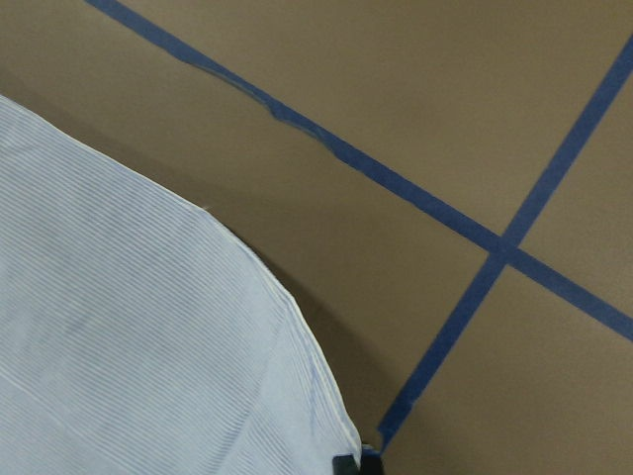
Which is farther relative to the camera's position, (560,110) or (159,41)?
(159,41)

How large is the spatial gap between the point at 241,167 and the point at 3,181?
0.480ft

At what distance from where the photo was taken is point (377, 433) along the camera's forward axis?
0.816 feet

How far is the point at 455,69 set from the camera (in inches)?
9.53

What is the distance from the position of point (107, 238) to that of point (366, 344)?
160mm

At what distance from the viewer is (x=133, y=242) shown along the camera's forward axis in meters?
0.263

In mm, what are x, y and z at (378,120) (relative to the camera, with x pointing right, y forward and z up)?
(33, 248, 63)

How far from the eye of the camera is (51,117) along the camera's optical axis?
271mm

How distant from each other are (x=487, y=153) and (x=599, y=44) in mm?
79

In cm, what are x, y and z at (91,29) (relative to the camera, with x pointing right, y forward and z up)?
(-13.2, 26.7, 12.1)

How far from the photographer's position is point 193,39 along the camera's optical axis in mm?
259

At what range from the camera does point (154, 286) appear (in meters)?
0.261

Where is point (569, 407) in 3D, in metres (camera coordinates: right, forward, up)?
(0.131, 0.237, -0.089)

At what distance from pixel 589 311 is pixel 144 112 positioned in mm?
265

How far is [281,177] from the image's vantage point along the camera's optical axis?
254 mm

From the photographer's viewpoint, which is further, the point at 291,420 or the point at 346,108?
the point at 346,108

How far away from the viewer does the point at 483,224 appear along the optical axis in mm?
241

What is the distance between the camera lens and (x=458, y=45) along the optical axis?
24.2cm

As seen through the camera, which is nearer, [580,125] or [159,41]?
[580,125]

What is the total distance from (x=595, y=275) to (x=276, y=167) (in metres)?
0.177

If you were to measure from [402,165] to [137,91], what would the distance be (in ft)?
0.515
